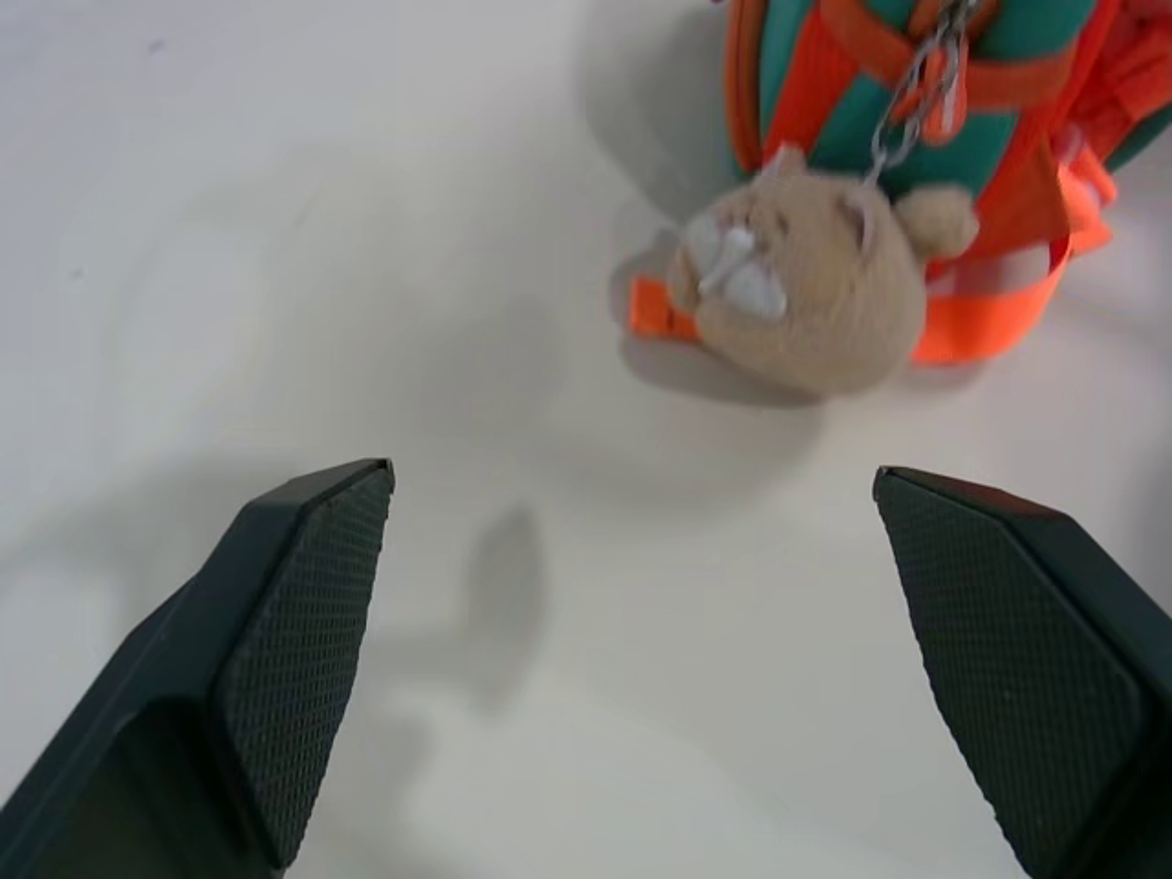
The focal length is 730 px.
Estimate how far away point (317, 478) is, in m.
0.093
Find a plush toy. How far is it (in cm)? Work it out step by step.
Position in the image: (795, 275)
Edge pixels: (715, 204), (924, 317)
Size in pixels = sqrt((924 - 715)^2 + (317 - 204)^2) = 238 px
True size ≈ 6.3 cm
Depth = focal length * true size / size in pixels = 730 * 6.3 / 238 = 19.3 cm
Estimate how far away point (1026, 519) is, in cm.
7.6
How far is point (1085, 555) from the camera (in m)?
0.070
